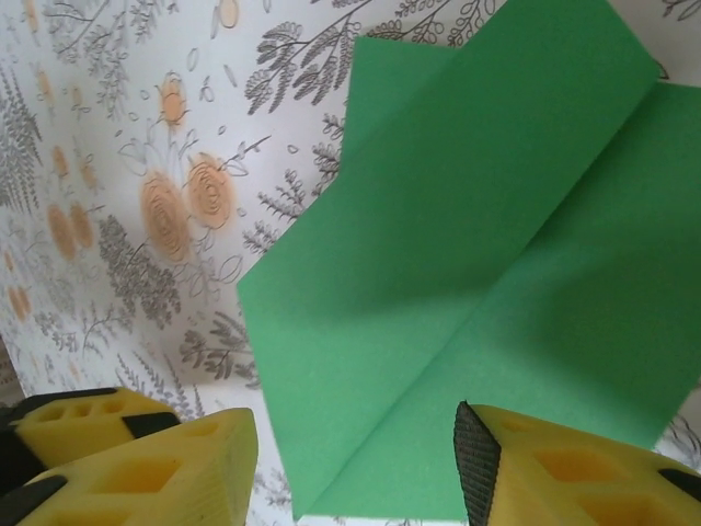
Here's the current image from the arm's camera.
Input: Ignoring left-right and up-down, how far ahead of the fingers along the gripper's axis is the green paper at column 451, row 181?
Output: about 0.9 inches
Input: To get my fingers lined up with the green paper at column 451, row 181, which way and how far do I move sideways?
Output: 0.8 inches to the right
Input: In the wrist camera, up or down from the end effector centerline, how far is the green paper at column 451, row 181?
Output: 1.9 inches up
